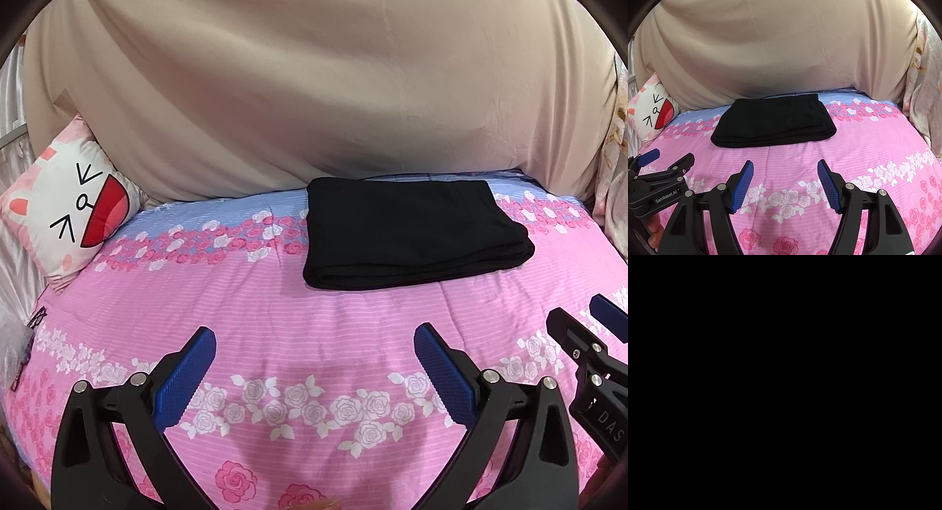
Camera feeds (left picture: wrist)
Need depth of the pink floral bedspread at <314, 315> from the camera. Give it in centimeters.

Roughly 25.1cm.

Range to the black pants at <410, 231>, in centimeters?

Depth: 28.3cm.

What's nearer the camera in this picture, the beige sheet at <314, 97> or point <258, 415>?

Point <258, 415>.

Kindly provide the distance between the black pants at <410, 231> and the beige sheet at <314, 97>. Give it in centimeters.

Roughly 23.0cm.

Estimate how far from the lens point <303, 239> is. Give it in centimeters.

The camera is 36.1cm from point <303, 239>.

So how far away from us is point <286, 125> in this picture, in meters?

I'd estimate 0.347m.

